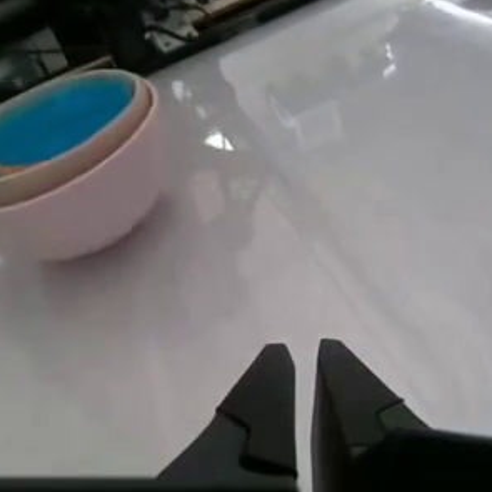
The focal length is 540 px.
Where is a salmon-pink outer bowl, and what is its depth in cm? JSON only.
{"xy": [87, 207], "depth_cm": 39.6}
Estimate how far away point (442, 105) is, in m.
0.449
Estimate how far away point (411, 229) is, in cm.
36.7
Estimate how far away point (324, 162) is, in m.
0.446
